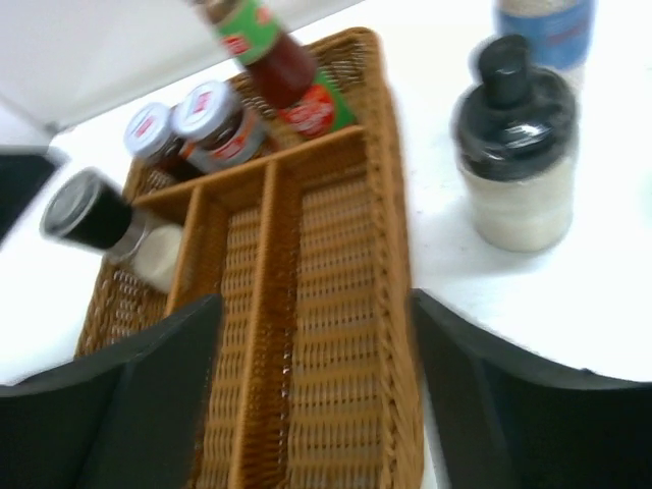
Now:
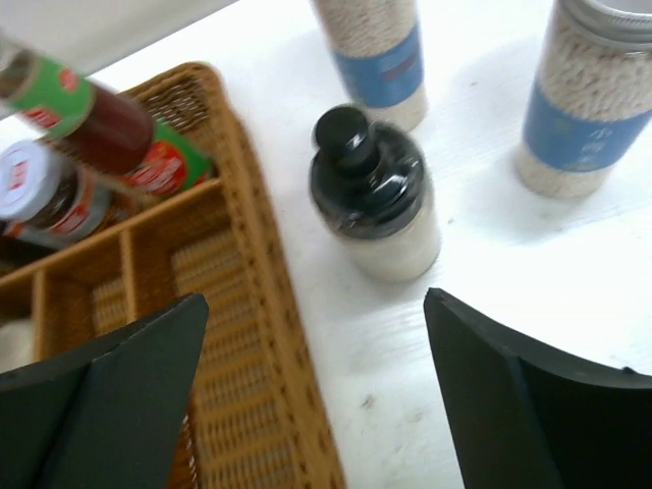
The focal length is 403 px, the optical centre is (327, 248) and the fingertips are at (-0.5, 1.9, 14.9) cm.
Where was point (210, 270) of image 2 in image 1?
[336, 213]
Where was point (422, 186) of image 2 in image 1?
[569, 135]
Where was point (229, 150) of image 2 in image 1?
[378, 102]
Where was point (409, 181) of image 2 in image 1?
[556, 124]
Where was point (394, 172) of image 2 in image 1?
[543, 113]
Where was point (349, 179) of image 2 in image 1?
[498, 111]
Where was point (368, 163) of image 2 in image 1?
[519, 96]
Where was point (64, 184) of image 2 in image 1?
[232, 118]
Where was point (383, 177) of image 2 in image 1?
[531, 116]
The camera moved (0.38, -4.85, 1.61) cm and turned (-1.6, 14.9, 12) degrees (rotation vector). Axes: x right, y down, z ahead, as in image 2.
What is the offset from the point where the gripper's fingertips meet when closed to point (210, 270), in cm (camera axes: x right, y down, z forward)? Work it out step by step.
Same point in image 1: (336, 213)
Lens distortion: small
With the camera's turn undone = (336, 213) rotated by (1.6, -14.9, -12) degrees = (221, 210)
Disparity in y = 210 - 270 = -60 px
Pixels from centre = 210 - 248 = -38 px
Depth = (focal length * move down - pixels from centre * move ahead) / disparity = (403 * (-4.85) - (-38) * 1.61) / (-60) = (-1954.55 - (-61.18)) / (-60) = -1893.37 / (-60) = 31.6 cm
Right of the camera = (x - centre x) * depth / focal length = (210 - 327) * 31.6 / 403 = -9.2 cm
Down from the camera = (y - centre y) * depth / focal length = (270 - 248) * 31.6 / 403 = 1.7 cm
Offset = (right, down, depth) - fingertips = (-9.2, 1.7, 31.6) - (-0.5, 1.9, 14.9) = (-8.7, -0.2, 16.7) cm
If I closed now, would that point be between the fingertips? no
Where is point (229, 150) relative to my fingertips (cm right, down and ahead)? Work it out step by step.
Same point in image 1: (378, 102)
Lens distortion: small
With the camera's turn undone = (378, 102) rotated by (1.6, -14.9, -12) degrees = (240, 91)
Disparity in y = 91 - 150 = -59 px
Pixels from centre = 91 - 248 = -157 px
Depth = (focal length * move down - pixels from centre * move ahead) / disparity = (403 * (-4.85) - (-157) * 1.61) / (-59) = (-1954.55 - (-252.77)) / (-59) = -1701.78 / (-59) = 28.8 cm
Right of the camera = (x - centre x) * depth / focal length = (229 - 327) * 28.8 / 403 = -7.0 cm
Down from the camera = (y - centre y) * depth / focal length = (150 - 248) * 28.8 / 403 = -7.0 cm
Offset = (right, down, depth) - fingertips = (-7.0, -7.0, 28.8) - (-0.5, 1.9, 14.9) = (-6.5, -8.9, 13.9) cm
If I closed now, would that point be between the fingertips? no
